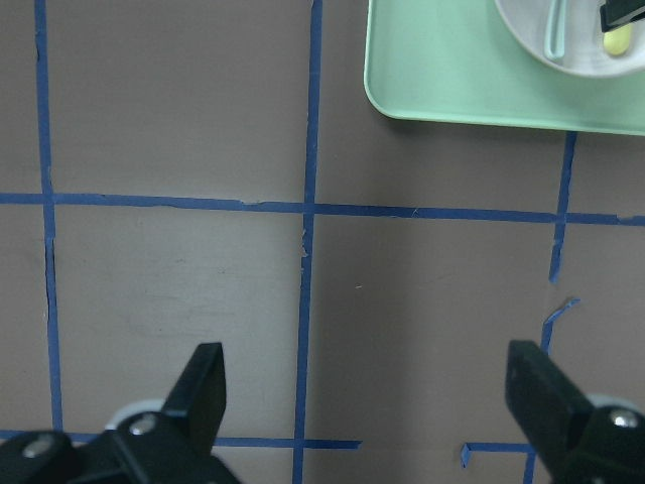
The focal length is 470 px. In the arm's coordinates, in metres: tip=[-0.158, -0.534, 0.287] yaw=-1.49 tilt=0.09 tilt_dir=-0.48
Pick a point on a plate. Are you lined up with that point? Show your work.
Plate: pixel (586, 59)
Where the gripper would land: (334, 242)
Gap right in the image ≈ 0.228 m
Gap up in the image ≈ 0.163 m
Image right, in the arm's axes = (cos(yaw), sin(yaw)) = (cos(-1.49), sin(-1.49)) = (0.081, -0.997)
Image up, in the arm's axes = (-sin(yaw), cos(yaw)) = (0.997, 0.081)
Move = gap right * image right + gap up * image up = 0.228 * (0.081, -0.997) + 0.163 * (0.997, 0.081) = (0.181, -0.214) m
Target = tip + move = (-0.158, -0.534) + (0.181, -0.214) = (0.023, -0.748) m
Length of the move = sqrt(0.181^2 + (-0.214)^2) = 0.280 m
Lined up (within 0.02 m)? 0.280 >= 0.02, so no
